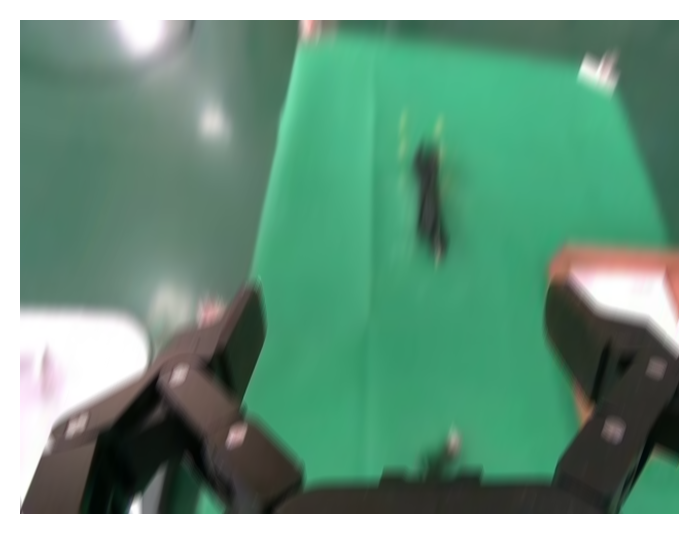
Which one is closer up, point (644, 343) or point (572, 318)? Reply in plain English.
The nearer to the camera, of point (644, 343) and point (572, 318), is point (644, 343).
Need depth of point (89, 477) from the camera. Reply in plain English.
The camera is separated from point (89, 477) by 7.7 cm.
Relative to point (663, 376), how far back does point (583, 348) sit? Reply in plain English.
In this image, point (583, 348) is behind point (663, 376) by roughly 2.9 cm.
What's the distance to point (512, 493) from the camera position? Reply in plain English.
The image puts point (512, 493) at a depth of 6.4 cm.
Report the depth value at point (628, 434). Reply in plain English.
In this image, the depth of point (628, 434) is roughly 7.5 cm.
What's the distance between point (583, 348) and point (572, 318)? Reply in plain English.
The Euclidean distance from point (583, 348) to point (572, 318) measures 1.0 cm.
